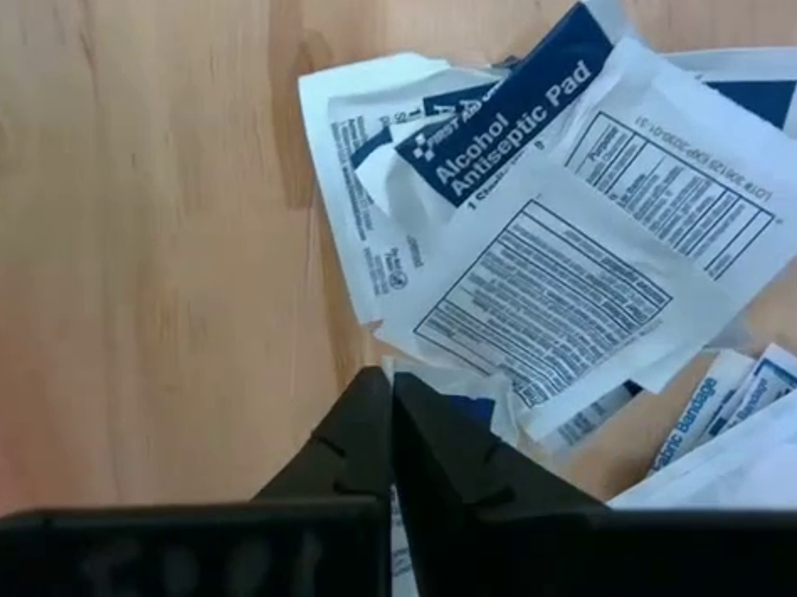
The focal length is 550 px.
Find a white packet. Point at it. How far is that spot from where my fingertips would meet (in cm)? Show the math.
Where the fingertips would meet: pixel (396, 394), depth ≈ 11.0 cm
White packet: pixel (555, 300), depth ≈ 11.0 cm
Ahead = object depth − fingertip depth = 11.0 − 11.0 = 0.0 cm
Right of the fingertips ≈ 3.2 cm
Down from the fingertips ≈ -1.9 cm
Total distance = √(ahead² + right² + down²) = √(0.0² + 3.2² + (-1.9)²) = 3.7 cm
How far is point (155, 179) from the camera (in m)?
0.11
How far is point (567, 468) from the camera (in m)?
0.12
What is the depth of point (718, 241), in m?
0.10
